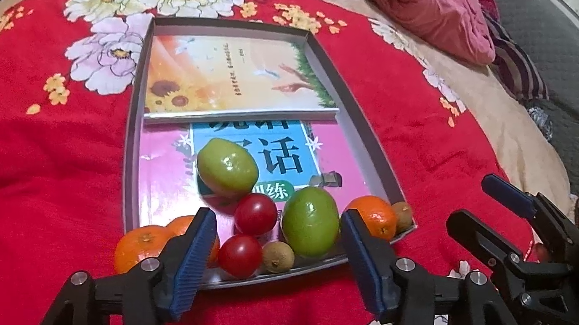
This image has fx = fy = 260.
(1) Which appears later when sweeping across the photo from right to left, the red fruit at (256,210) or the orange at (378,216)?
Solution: the red fruit
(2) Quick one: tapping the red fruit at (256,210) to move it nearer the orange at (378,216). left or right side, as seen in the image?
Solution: left
